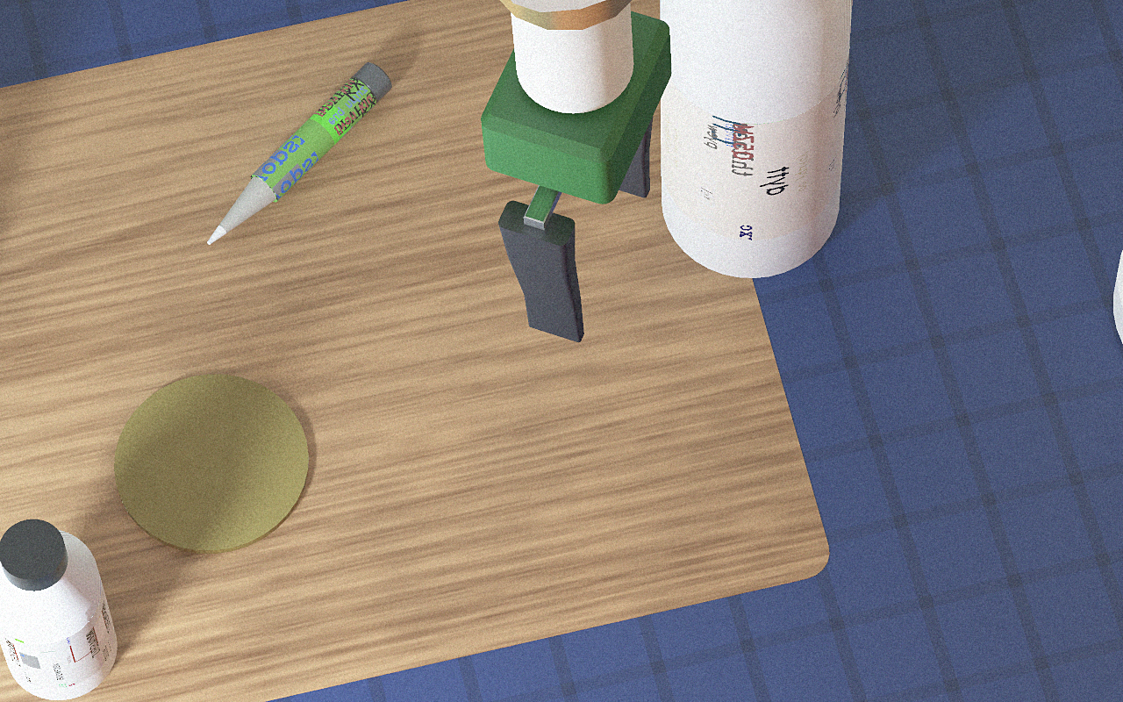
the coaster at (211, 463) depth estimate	2.26 m
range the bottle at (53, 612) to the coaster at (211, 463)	0.15 m
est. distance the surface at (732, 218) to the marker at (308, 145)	0.22 m
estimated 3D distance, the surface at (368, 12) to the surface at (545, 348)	0.21 m
